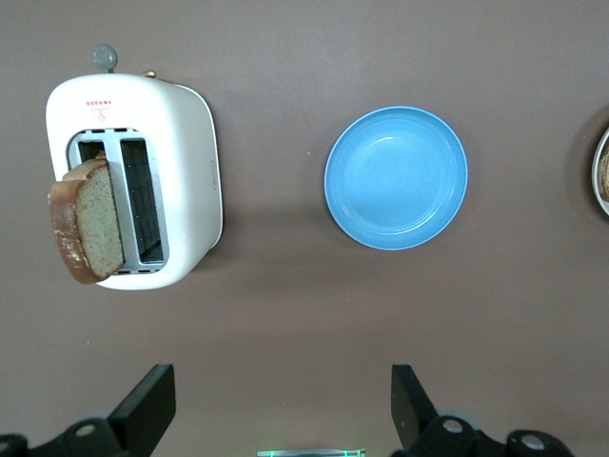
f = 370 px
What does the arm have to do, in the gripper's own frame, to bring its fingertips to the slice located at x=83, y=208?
Left 18.3 cm, up 6.9 cm, forward 15.8 cm.
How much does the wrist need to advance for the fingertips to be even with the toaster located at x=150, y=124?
20.3 cm.
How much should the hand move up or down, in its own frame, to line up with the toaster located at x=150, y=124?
Up 14.9 cm.
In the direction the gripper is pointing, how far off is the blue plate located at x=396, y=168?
36.8 cm.
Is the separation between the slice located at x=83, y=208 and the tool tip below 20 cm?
No.
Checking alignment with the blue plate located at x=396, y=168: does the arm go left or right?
Right.
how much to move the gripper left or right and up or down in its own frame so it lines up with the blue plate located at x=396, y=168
Right 13.5 cm, up 12.0 cm.
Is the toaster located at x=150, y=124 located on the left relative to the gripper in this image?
Yes.
